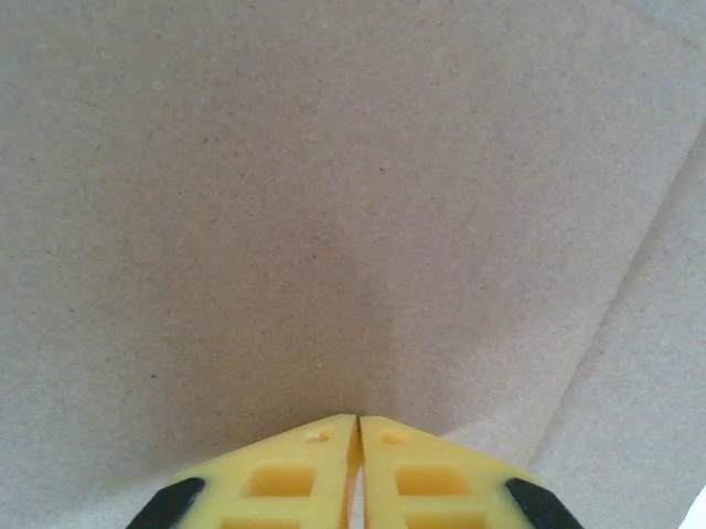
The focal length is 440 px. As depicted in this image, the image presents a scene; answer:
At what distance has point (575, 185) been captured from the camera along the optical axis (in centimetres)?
8.9

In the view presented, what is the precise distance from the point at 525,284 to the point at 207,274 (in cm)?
6.5

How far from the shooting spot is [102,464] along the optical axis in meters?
0.08

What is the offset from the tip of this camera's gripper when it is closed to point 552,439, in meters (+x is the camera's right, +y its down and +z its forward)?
(0.049, 0.007, 0.014)

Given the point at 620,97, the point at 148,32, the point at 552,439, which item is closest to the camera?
the point at 148,32

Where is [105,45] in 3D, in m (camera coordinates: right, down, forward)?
(-0.037, -0.033, 0.064)

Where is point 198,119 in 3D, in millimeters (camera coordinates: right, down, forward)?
(-25, -24, 70)

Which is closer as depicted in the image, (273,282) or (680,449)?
(273,282)

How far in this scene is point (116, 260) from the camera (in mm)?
73

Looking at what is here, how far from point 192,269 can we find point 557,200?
0.07 meters

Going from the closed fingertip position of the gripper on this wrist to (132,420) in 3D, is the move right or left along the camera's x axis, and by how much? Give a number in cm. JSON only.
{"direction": "left", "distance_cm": 4.2}

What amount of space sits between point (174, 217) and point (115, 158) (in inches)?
0.50

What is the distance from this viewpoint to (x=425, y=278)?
8.7cm

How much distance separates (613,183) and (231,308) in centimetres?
8.3

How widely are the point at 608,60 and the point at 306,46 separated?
0.06 m

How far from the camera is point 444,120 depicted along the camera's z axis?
0.08 metres

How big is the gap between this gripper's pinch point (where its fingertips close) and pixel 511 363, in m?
0.04

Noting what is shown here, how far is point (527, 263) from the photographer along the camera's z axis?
92 millimetres

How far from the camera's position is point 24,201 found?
0.07 meters

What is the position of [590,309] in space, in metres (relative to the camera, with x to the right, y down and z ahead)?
(0.055, 0.009, 0.099)

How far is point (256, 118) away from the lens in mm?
72

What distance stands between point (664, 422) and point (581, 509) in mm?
33

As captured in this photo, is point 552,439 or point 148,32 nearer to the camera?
point 148,32

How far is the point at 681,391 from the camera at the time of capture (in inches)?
4.49

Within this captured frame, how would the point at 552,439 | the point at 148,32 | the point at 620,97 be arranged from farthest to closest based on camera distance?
the point at 552,439
the point at 620,97
the point at 148,32

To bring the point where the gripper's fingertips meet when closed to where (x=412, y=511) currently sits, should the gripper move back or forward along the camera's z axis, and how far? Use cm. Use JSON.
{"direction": "back", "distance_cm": 3.6}

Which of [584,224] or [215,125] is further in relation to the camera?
[584,224]
